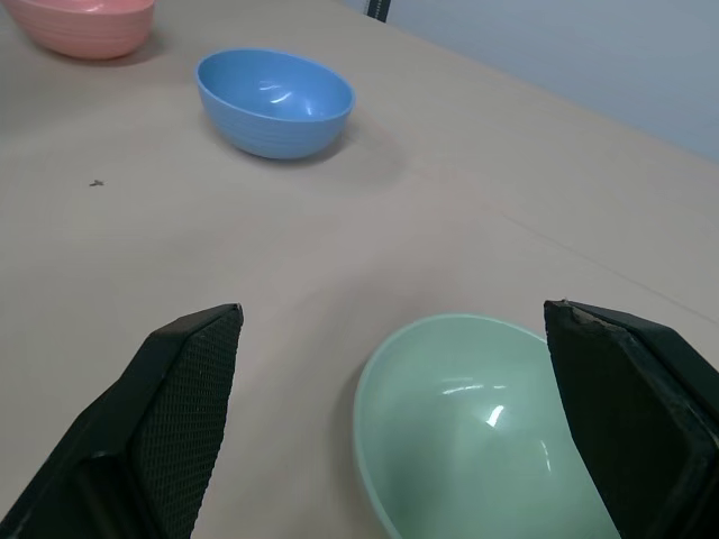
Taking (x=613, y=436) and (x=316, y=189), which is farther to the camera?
(x=316, y=189)

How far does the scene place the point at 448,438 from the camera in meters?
0.224

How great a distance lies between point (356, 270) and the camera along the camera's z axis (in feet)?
1.009

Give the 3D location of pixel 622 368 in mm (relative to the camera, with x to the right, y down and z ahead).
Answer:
(43, 16, 70)

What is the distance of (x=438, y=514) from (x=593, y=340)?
0.510ft

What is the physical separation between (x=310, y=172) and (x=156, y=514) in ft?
1.083

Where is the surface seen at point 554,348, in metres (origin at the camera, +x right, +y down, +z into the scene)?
(0.044, 0.017, 0.096)

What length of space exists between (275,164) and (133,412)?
32.5 cm

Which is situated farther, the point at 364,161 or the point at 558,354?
the point at 364,161

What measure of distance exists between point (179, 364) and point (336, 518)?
15.7 centimetres

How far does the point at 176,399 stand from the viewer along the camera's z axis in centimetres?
6.8

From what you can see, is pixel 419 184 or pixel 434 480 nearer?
pixel 434 480

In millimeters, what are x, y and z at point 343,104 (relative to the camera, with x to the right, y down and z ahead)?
(-9, -145, 391)

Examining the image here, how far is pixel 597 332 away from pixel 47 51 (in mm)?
511

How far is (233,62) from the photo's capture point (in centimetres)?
38.4

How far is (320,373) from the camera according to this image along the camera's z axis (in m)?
0.242

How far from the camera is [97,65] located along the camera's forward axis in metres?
0.409

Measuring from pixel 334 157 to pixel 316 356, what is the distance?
0.208 meters

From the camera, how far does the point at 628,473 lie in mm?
69

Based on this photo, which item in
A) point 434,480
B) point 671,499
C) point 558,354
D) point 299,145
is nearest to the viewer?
point 671,499

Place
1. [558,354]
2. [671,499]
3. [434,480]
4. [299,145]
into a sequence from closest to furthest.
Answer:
[671,499] < [558,354] < [434,480] < [299,145]

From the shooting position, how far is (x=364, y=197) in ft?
1.204

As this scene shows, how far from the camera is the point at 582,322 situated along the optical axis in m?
0.084
